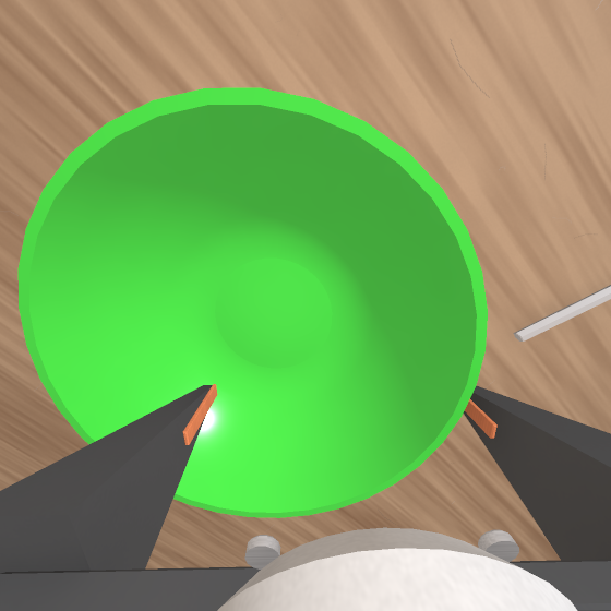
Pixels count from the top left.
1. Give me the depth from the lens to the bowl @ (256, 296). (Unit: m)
Roughly 0.108 m
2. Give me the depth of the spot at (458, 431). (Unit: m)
Roughly 0.135 m
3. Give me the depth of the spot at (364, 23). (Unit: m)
Roughly 0.082 m
